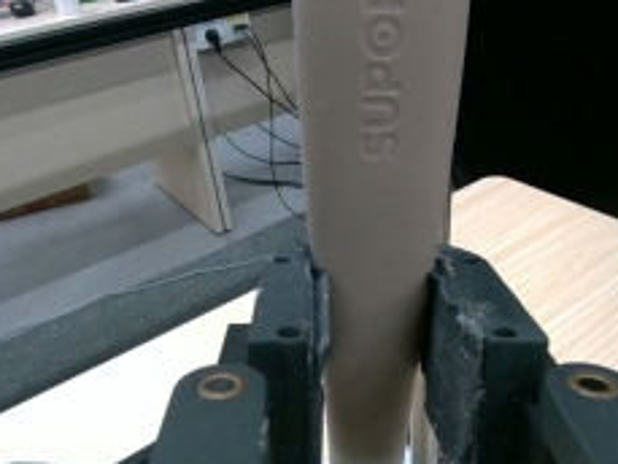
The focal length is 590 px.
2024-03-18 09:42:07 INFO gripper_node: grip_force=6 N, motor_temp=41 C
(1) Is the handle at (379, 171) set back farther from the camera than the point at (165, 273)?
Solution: No
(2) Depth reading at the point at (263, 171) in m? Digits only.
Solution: 2.43
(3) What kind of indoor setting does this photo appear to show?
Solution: An office or lab with desks
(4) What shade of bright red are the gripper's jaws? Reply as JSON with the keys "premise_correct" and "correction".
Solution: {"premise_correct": false, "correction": "The gripper's jaws are not bright red; they are dark, close to black."}
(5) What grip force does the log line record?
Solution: The log line records a grip force of 6 N.
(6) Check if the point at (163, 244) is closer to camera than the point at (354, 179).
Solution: No
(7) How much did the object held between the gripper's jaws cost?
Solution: The photo can't show what the held object cost, so I can't tell.
